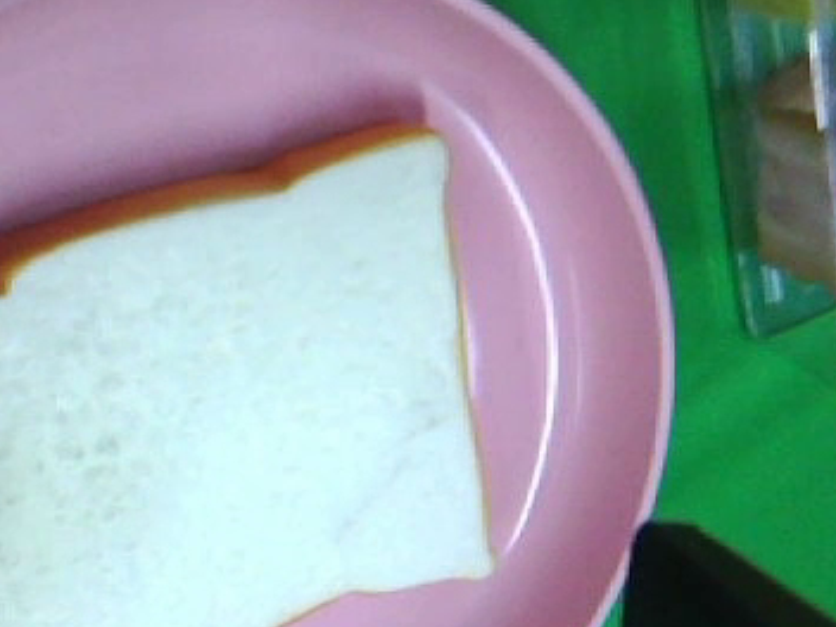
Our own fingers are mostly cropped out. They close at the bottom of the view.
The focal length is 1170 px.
1. What's the along-axis gap between the gripper tips and the bread slice at 179,426? Give it in inches. A rough figure will do. Number only.
5
2. How should the TCP move vertically in its camera image, up or down, to point straight at the plate at 214,46?
up
3. How much does the wrist need to advance for the fingertips to be even with the plate at 214,46? Give it in inches. A rough figure will do. Number only.
6
4. With a tolerance of 2 in, is the gripper pointed at the bread slice at 179,426?
Yes.
